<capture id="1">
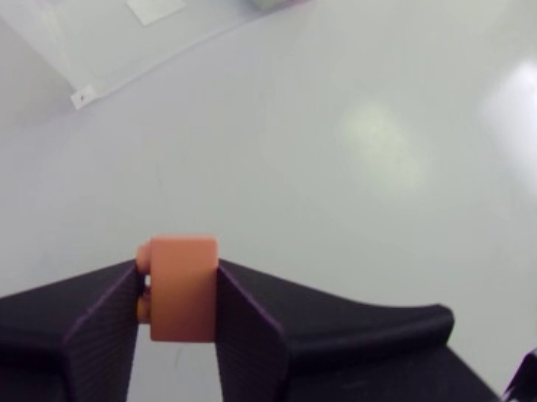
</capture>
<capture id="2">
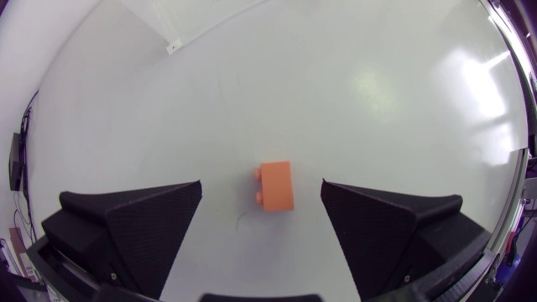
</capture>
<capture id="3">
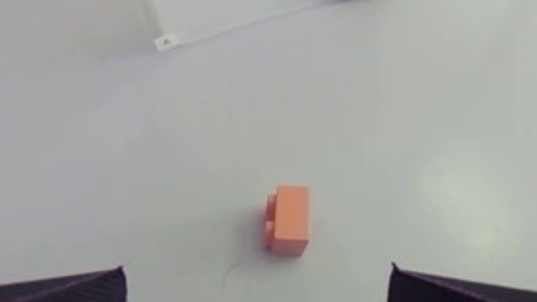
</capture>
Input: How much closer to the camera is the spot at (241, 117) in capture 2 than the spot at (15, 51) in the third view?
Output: 6.3 in
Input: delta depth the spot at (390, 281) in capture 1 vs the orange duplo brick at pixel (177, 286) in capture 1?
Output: Around 4.4 in
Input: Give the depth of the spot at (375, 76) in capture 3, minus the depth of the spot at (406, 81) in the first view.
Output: 2.8 in
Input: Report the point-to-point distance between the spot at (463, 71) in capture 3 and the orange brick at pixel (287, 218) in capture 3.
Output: Around 8.6 in
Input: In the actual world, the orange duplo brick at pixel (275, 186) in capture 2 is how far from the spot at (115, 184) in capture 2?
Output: Around 7.0 in
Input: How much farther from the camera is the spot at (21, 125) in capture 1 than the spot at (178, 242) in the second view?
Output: 4.8 in
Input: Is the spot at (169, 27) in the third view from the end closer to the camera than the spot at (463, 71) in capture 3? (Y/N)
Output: Y
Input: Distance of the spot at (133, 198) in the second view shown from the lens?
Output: Around 2.1 in
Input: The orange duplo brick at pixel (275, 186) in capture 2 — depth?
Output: Around 4.5 in
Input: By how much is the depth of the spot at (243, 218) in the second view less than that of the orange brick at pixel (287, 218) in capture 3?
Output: 3.2 in
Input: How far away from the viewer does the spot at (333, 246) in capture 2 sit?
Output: Around 5.1 in
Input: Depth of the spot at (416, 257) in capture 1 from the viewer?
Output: Around 8.4 in
